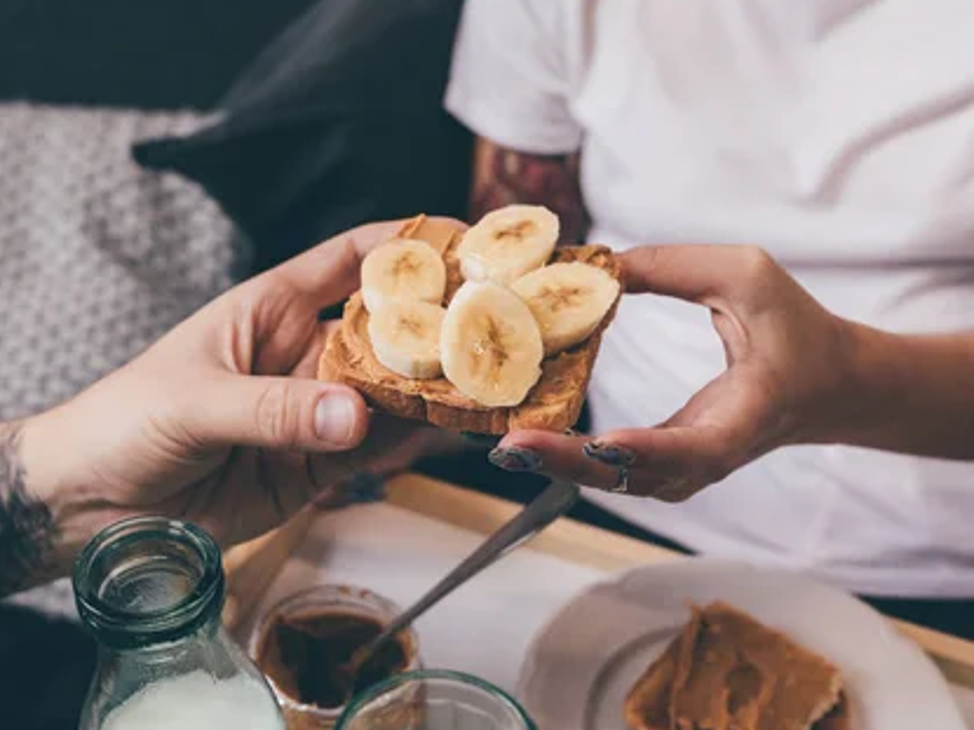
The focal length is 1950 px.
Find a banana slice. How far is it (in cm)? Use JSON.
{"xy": [491, 346], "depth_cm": 66.2}
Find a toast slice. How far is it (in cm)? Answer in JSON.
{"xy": [444, 395], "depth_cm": 67.3}
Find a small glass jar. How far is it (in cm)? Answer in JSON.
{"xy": [308, 712], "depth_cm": 65.5}
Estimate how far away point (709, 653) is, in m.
0.700
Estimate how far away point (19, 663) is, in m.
0.892
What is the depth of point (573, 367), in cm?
68.3
